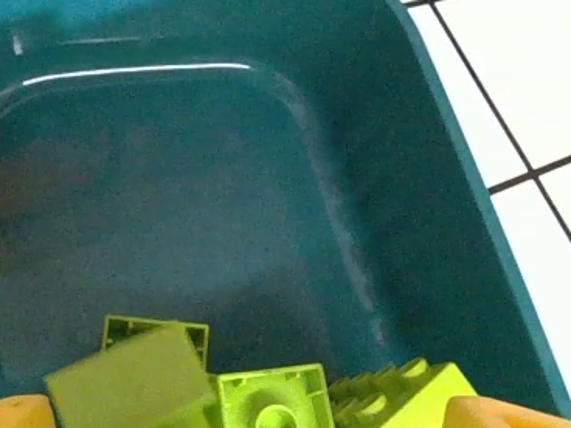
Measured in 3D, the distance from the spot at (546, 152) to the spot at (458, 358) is 14.0 cm.
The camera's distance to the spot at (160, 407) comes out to 14.6 cm.
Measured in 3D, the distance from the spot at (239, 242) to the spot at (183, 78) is 7.0 cm.
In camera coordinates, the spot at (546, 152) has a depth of 29.9 cm.
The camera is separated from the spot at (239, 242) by 22.6 cm.
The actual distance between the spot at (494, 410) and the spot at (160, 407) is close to 8.3 cm.
